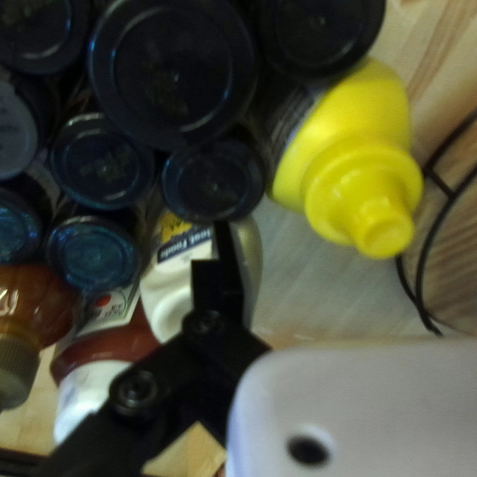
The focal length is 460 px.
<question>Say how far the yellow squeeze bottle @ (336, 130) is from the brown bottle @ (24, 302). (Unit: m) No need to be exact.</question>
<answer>Approx. 0.15 meters.</answer>
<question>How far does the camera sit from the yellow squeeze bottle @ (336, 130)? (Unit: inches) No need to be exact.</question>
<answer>Approx. 6 inches.</answer>
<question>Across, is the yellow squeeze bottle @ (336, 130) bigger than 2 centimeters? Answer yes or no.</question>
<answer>Yes.</answer>
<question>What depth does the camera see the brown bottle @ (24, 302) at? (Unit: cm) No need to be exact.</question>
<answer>Approx. 22 centimeters.</answer>
